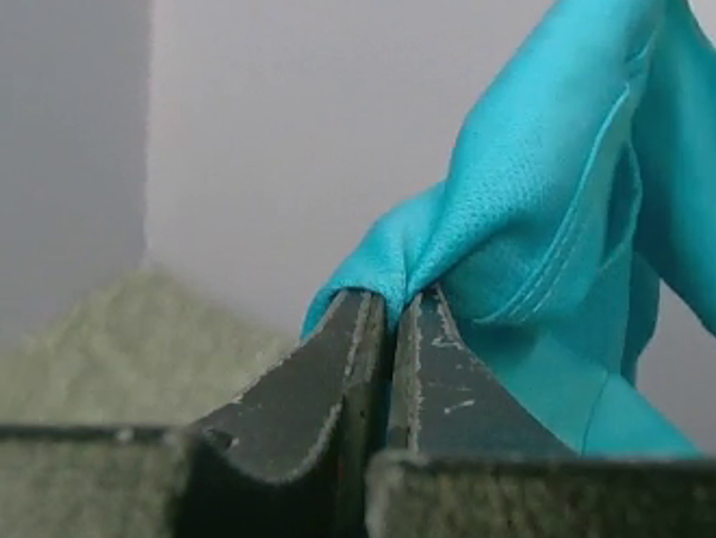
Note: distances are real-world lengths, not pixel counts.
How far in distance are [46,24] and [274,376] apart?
80.0 cm

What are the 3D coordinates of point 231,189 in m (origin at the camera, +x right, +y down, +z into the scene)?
(-0.143, -0.091, 0.979)

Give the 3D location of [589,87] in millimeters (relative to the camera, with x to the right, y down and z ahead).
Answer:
(46, -36, 165)

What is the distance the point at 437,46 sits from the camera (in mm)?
781

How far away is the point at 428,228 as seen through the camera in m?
0.142

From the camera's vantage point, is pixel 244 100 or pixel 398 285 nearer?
pixel 398 285

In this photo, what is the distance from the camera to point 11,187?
85.2 cm

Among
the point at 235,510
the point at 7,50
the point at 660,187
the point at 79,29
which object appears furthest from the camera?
the point at 79,29

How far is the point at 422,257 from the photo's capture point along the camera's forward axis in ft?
0.447

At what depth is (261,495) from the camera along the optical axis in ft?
0.144

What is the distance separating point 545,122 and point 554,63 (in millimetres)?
19

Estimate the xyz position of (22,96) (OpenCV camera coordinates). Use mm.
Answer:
(-316, -164, 819)

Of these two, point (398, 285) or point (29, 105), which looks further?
point (29, 105)

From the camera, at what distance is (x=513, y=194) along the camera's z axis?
14.2cm

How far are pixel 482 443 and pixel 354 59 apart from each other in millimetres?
782

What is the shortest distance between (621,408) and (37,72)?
0.767 metres

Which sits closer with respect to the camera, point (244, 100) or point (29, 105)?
point (29, 105)

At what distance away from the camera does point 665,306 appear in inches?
31.23

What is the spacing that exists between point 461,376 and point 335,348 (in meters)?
0.018

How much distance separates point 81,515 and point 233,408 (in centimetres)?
5.6

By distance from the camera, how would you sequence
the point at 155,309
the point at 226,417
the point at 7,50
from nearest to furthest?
the point at 226,417, the point at 7,50, the point at 155,309

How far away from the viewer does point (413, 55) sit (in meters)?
0.796

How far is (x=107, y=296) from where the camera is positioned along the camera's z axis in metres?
1.017
